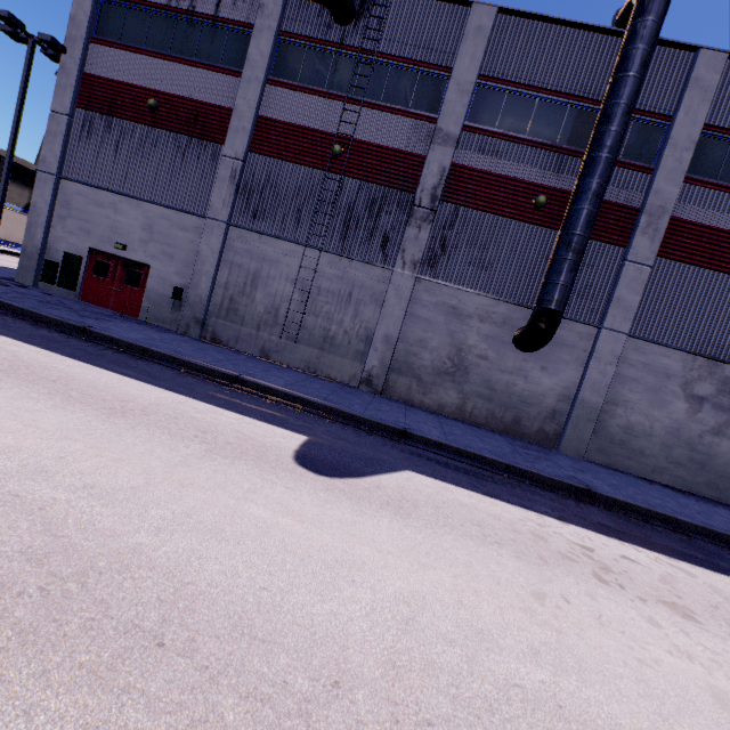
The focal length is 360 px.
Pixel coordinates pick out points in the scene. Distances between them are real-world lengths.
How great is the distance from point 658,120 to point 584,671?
17247 mm

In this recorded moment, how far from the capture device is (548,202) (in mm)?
13617

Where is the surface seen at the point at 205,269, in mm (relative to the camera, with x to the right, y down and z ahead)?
(-6583, -3941, 15102)

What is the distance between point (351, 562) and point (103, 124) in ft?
66.0

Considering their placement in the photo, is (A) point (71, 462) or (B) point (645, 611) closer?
(A) point (71, 462)

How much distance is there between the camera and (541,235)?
13.7 m

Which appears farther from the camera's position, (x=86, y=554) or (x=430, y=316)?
(x=430, y=316)

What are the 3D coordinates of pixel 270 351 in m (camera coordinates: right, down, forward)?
(-3.92, -0.55, 15.20)

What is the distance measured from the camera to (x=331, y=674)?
8.98 feet

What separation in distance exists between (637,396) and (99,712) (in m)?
16.4

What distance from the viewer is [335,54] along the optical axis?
14.3m

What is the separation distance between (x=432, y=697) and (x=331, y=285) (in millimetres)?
13390

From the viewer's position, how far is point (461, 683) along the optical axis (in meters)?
2.99

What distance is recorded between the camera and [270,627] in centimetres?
298

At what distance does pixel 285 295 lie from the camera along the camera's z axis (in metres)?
15.0

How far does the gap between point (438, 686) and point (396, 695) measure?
0.40 metres

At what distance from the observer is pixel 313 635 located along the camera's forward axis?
302cm

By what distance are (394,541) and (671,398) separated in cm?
1400

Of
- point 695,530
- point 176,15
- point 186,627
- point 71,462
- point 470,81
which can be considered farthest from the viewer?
point 176,15

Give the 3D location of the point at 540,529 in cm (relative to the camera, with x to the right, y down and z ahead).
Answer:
(318, 299, 662)

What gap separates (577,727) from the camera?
9.55 ft

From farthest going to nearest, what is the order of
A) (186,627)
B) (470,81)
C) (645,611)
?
(470,81) > (645,611) > (186,627)

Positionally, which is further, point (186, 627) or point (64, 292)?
point (64, 292)
